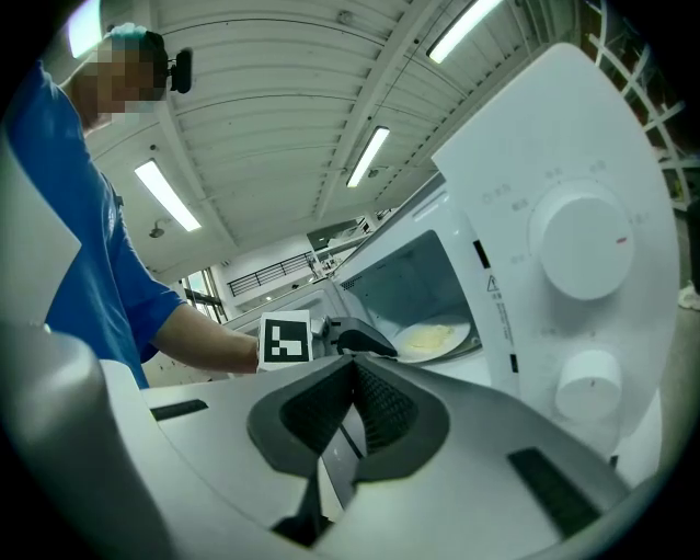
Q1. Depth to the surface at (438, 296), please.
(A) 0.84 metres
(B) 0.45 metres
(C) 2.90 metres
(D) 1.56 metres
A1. (B) 0.45 metres

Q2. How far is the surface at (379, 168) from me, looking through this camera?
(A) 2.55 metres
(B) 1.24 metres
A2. (A) 2.55 metres

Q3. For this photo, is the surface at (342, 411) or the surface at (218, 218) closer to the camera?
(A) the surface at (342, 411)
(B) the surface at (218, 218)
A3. (A) the surface at (342, 411)

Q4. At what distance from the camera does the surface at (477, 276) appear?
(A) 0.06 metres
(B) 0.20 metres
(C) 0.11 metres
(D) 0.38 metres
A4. (C) 0.11 metres

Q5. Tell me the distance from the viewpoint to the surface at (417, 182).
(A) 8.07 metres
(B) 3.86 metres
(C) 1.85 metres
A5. (B) 3.86 metres

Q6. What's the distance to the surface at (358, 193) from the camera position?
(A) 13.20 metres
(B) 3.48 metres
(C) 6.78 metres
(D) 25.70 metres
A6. (B) 3.48 metres

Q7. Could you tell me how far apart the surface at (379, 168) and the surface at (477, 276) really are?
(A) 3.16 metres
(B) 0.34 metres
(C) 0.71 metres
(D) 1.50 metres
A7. (A) 3.16 metres

